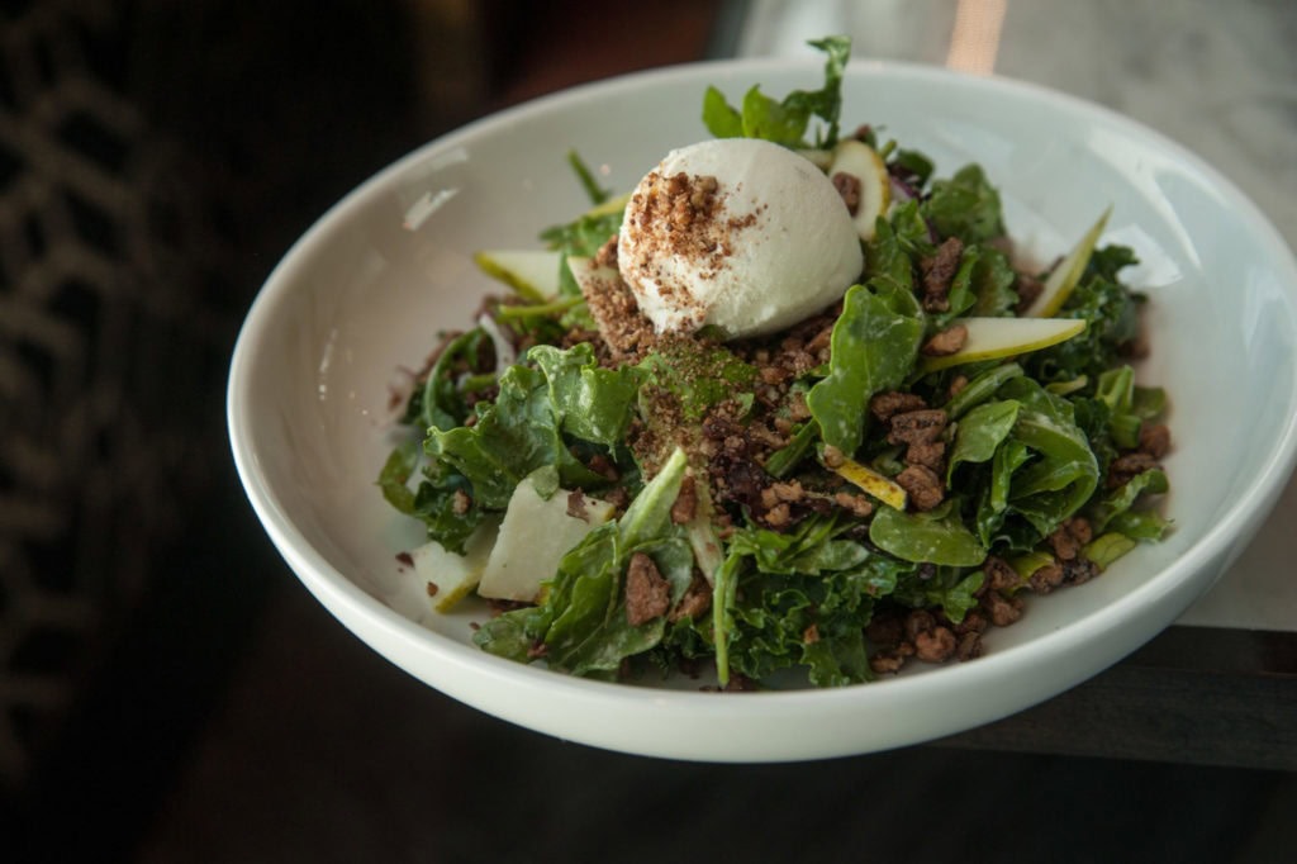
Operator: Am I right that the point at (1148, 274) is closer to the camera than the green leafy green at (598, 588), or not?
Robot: No.
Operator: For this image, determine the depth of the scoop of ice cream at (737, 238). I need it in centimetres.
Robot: 40.0 cm.
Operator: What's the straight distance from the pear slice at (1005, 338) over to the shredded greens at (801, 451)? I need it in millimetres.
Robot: 55 mm.
